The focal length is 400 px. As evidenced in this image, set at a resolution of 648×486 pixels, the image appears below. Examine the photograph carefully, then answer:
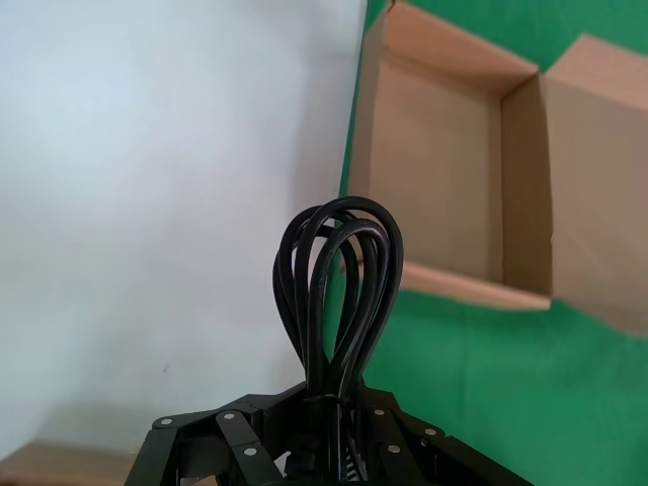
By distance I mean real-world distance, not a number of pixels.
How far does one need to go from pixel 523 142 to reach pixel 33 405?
0.460m

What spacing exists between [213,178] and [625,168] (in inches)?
15.59

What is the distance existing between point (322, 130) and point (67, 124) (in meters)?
0.203

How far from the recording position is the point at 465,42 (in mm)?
368

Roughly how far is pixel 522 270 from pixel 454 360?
0.354 feet

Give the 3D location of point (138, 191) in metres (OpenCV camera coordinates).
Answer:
(-0.141, -0.040, 0.296)

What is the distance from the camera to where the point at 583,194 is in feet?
1.212

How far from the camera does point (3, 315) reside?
25.1cm

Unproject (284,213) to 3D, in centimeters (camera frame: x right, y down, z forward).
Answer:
(-3.5, -2.7, 33.3)

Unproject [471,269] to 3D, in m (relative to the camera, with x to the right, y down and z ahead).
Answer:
(0.138, 0.023, 0.376)

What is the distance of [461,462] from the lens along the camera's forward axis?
0.099m

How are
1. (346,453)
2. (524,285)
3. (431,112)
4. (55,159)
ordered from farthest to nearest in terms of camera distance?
(431,112) → (524,285) → (55,159) → (346,453)

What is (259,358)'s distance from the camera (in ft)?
0.976

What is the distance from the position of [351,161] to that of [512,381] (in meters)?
0.248

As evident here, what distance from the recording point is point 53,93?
0.952 ft

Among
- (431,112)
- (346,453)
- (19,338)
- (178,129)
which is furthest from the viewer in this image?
(431,112)

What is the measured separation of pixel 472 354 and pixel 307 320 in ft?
0.864

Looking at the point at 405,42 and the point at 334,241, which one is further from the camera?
the point at 405,42

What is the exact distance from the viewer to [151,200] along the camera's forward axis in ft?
0.976

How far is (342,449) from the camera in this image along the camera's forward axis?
5.03 inches

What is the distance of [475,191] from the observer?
398mm

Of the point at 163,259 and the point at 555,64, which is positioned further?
the point at 555,64
